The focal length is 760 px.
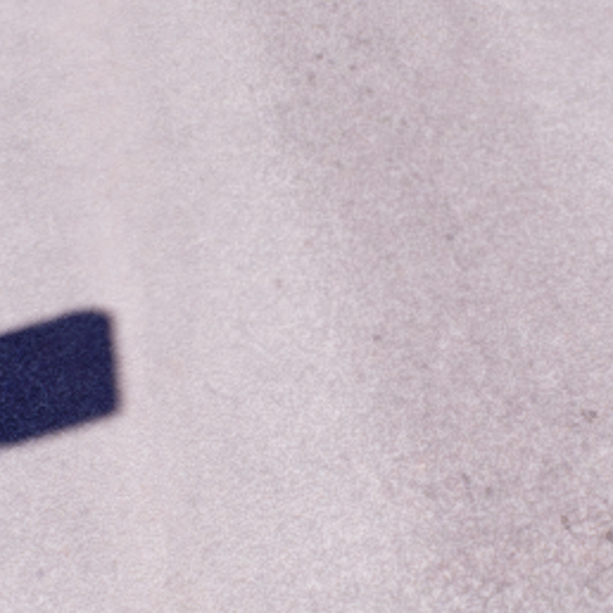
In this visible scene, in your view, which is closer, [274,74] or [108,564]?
[108,564]

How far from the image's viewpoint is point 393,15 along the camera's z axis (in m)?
5.56

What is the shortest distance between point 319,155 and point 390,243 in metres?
0.89

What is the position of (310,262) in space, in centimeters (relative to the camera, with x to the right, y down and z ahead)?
(3, -23, 425)

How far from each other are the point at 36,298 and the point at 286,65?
92.5 inches

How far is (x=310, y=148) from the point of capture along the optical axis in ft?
15.9

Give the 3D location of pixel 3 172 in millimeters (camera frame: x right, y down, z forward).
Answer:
(-1993, -869, 5230)

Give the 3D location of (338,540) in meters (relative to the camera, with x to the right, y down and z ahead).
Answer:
(0.14, 1.02, 3.22)

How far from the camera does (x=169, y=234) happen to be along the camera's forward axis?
181 inches

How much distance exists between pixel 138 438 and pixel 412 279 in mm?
1623

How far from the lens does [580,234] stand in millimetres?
4021

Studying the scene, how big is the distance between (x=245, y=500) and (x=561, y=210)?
2306mm

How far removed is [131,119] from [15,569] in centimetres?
310

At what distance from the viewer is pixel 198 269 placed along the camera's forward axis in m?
4.36

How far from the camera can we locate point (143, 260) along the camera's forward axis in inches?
177

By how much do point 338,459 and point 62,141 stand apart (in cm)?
315

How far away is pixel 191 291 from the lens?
4273mm

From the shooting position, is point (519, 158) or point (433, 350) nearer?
point (433, 350)

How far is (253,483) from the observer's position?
3.47 m

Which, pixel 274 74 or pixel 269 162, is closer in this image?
pixel 269 162

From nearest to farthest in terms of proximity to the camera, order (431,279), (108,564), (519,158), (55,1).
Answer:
(108,564) → (431,279) → (519,158) → (55,1)

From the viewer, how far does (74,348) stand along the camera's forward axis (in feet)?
13.7

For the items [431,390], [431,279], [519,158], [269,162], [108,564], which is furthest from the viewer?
[269,162]
